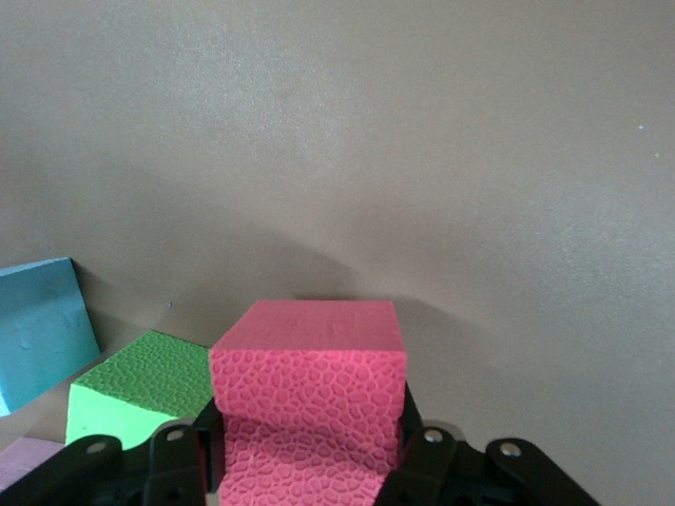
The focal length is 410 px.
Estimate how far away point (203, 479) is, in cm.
9.1
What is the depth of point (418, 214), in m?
0.197
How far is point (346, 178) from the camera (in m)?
0.197
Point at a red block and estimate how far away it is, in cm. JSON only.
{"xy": [308, 380], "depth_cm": 12.7}
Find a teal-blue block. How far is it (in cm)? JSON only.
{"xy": [38, 326], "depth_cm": 19.8}
